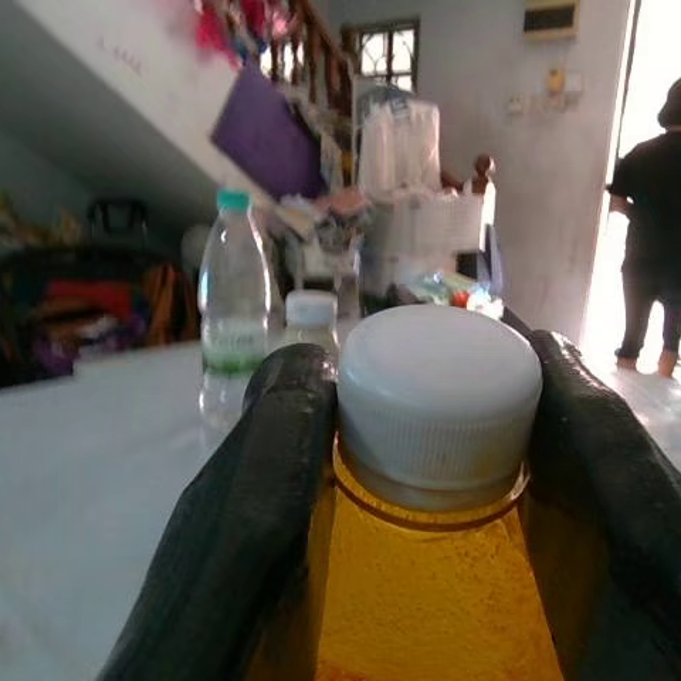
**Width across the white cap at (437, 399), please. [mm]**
26 millimetres

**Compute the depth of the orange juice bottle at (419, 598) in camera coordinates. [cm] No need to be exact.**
8 centimetres

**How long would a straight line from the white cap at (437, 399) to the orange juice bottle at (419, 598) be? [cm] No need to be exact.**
3 centimetres

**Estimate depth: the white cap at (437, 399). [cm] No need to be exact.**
7 centimetres

